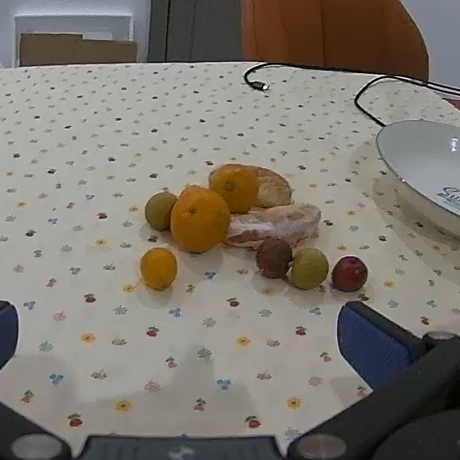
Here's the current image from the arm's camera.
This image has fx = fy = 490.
Which side of the greenish-brown round fruit located at (310, 265) is the orange fruit located at (202, 212) not on, right or left?
Answer:
right
If the greenish-brown round fruit located at (310, 265) had to be moved to sit on the centre marker, should it go left or right?
Answer:
left
